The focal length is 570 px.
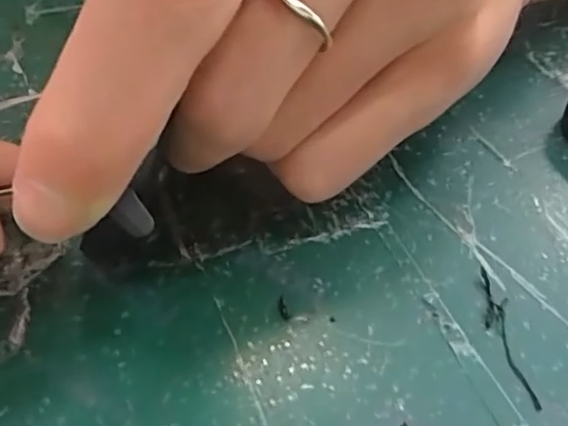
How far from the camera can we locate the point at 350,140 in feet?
0.392

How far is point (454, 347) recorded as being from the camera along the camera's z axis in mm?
111

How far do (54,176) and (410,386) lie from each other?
0.236 feet

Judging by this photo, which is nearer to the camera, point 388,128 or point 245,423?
point 245,423

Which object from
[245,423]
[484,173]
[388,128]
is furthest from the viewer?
[484,173]

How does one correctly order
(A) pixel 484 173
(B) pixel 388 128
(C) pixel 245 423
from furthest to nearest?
(A) pixel 484 173 → (B) pixel 388 128 → (C) pixel 245 423

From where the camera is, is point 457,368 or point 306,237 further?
point 306,237

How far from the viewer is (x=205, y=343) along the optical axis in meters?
0.110

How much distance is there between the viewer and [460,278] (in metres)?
0.123

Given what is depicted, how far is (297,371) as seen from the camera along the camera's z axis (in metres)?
0.106

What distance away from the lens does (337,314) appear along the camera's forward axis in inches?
4.55

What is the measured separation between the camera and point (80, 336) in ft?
0.359

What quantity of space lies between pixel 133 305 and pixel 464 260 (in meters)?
0.073

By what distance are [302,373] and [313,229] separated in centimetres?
3.7

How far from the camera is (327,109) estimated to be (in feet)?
0.381

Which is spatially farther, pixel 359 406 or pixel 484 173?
pixel 484 173

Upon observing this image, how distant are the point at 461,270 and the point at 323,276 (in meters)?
0.031

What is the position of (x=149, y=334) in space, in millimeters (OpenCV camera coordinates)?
(-27, 24, 110)

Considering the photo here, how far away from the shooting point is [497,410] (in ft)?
0.335

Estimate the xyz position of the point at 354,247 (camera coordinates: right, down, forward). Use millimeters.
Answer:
(16, 8, 128)

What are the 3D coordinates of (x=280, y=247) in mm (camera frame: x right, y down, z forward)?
(-1, 8, 128)

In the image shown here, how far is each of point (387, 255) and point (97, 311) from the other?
0.064m
